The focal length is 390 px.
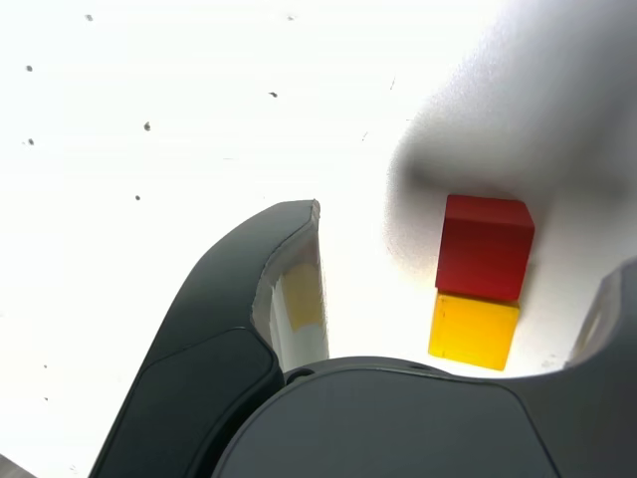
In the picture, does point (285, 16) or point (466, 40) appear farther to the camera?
point (285, 16)

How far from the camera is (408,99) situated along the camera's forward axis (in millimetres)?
209

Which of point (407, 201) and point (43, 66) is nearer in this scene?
point (407, 201)

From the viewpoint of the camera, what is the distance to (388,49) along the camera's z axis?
0.203 meters

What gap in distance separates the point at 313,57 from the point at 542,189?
0.472 ft

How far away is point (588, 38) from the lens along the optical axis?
17.4 centimetres

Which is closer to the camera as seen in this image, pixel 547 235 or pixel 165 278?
pixel 547 235

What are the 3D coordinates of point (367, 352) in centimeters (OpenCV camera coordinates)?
(3.8, 8.1, 28.1)

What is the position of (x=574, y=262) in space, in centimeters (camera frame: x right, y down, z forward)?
(14.2, 1.2, 21.1)

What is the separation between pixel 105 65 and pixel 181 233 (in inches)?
5.01

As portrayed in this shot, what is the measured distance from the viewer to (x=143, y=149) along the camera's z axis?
281mm

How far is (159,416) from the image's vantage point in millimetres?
61

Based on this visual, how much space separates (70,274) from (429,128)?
1.131 feet

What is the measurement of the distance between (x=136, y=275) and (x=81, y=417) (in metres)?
0.259

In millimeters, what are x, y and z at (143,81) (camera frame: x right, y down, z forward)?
(-116, -107, 260)

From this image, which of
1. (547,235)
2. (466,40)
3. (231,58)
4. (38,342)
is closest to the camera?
(466,40)

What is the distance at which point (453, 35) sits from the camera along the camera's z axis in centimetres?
19.1

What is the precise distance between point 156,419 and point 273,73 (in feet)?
0.687

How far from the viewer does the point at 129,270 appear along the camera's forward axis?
13.16 inches

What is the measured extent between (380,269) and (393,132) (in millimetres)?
86

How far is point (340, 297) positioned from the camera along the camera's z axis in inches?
10.68

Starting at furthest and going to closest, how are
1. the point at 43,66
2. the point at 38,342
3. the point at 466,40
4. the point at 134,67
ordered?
the point at 38,342
the point at 43,66
the point at 134,67
the point at 466,40

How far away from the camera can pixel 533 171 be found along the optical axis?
20.1 centimetres
